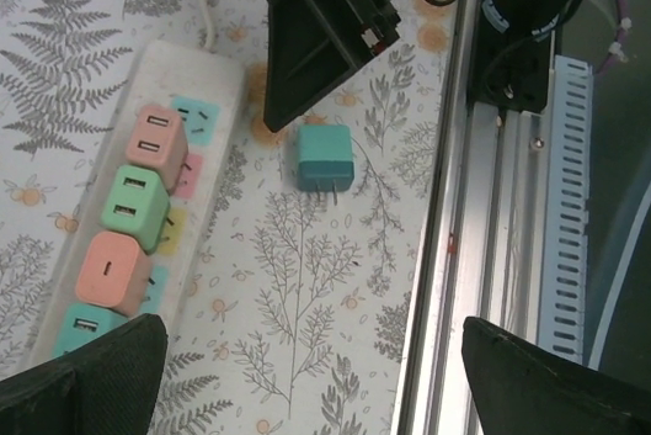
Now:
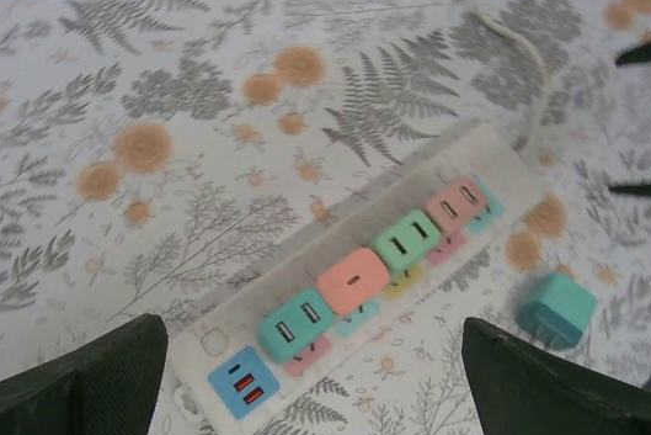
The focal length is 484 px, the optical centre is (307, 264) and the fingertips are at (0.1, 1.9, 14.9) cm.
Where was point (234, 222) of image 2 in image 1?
out of view
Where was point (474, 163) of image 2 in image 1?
[165, 84]
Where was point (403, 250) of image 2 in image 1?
[132, 211]
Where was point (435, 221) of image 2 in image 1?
[143, 165]
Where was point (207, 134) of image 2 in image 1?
out of view
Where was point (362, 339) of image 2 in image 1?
[172, 305]
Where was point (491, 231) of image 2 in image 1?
[219, 132]
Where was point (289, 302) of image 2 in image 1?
[61, 329]
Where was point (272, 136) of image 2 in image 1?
out of view
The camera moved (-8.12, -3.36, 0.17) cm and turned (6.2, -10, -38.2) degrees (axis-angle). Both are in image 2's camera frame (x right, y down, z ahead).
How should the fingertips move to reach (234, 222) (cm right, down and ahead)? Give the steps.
Same point in image 1: out of view, so can't triangulate
Depth by eye: about 36.0 cm
Right of the camera = (x - centre x) * depth / focal length = (234 - 307) * 36.0 / 484 = -5.4 cm
Down from the camera = (y - centre y) * depth / focal length = (222 - 264) * 36.0 / 484 = -3.1 cm
From the fingertips = (right, down, depth) - fingertips = (-5.4, -3.1, 36.0) - (0.1, 1.9, 14.9) = (-5.5, -5.0, 21.1) cm
Between the fingers? no
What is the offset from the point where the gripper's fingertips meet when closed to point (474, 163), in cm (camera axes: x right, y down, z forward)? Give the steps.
Same point in image 1: (165, 84)
Lens distortion: small
With the camera's turn undone = (165, 84) rotated by (-6.2, 10, 38.2) degrees = (367, 120)
Parallax in x = 367 - 474 = -107 px
Pixels from centre = 367 - 307 = 60 px
Depth = (focal length * move right - pixels from centre * move ahead) / parallax = (484 * (-8.12) - 60 * 0.17) / (-107) = (-3930.08 - 10.2) / (-107) = -3940.28 / (-107) = 36.8 cm
Right of the camera = (x - centre x) * depth / focal length = (474 - 307) * 36.8 / 484 = 12.7 cm
Down from the camera = (y - centre y) * depth / focal length = (163 - 264) * 36.8 / 484 = -7.7 cm
From the fingertips = (right, down, depth) - fingertips = (12.7, -7.7, 36.8) - (0.1, 1.9, 14.9) = (12.6, -9.6, 21.9) cm
Between the fingers? no
